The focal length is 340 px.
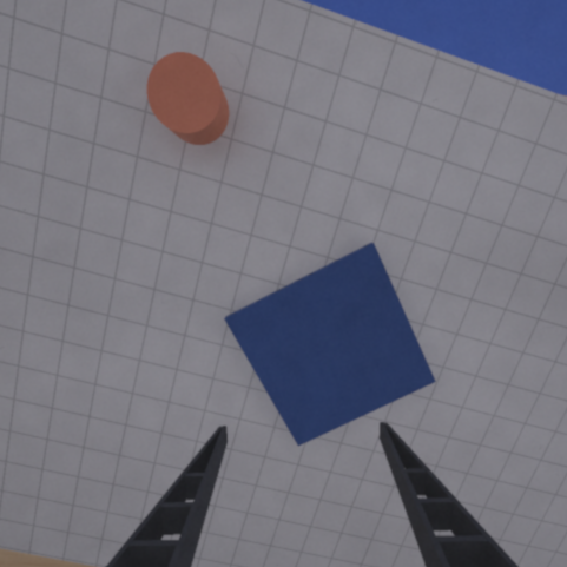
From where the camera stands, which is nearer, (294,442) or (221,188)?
(221,188)

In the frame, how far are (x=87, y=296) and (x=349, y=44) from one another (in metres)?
0.212

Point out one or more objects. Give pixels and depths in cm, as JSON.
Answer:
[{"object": "tile", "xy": [333, 345], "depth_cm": 21.6}, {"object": "cylinder", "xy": [188, 98], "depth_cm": 16.9}]

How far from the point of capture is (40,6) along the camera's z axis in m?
0.186

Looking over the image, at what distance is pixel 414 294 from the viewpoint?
8.50 inches

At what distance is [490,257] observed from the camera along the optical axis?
0.212 m

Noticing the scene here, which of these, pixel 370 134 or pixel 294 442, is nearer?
pixel 370 134

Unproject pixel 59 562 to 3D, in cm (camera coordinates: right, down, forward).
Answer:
(-17.0, 21.2, 25.3)

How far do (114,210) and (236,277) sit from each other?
81mm

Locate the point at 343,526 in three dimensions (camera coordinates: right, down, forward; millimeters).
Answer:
(46, 184, 248)

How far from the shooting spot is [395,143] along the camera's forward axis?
199mm

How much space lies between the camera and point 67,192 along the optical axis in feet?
0.665

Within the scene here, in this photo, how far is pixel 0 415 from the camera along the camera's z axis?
0.228 metres

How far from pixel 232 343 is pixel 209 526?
0.146 m

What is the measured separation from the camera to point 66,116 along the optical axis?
0.641 ft

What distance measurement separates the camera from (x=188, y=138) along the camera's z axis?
7.22 inches

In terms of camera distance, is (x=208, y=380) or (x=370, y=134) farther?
(x=208, y=380)
